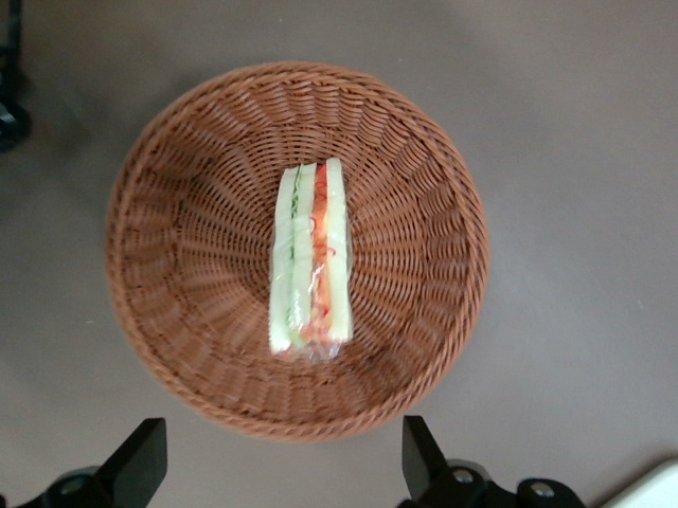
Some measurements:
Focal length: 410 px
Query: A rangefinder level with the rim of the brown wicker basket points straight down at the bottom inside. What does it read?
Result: 4.9cm
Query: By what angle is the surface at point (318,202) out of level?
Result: 37°
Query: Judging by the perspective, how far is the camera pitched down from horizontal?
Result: 82°
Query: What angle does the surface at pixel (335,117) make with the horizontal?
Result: 47°
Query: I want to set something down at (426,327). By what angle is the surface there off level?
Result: 52°
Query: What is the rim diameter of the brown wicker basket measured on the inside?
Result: 26.2cm
